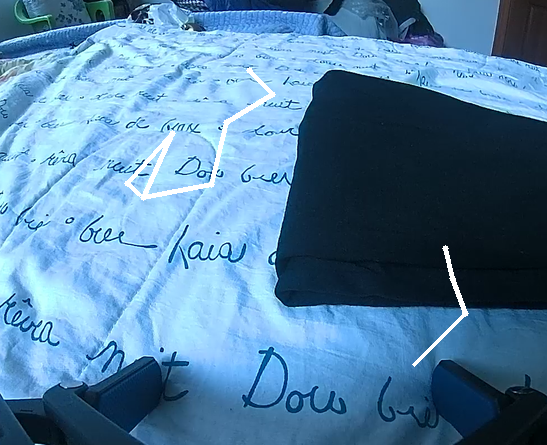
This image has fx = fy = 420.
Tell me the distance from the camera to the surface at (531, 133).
It's roughly 24.9 centimetres from the lens.
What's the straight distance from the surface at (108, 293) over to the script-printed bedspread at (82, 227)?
It comes to 6.0 centimetres.
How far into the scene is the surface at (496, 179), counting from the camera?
Estimated at 19.6 centimetres.
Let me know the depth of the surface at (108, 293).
Around 17.1 centimetres.
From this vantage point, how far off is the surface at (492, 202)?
It's about 18.0 centimetres away.
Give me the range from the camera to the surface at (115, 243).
It's about 19.9 centimetres away.
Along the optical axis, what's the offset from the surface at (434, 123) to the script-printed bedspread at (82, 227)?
Looks like -3.7 centimetres.
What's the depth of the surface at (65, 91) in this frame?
44.3 centimetres, roughly.
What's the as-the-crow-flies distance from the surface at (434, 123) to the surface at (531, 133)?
Approximately 7.7 centimetres.
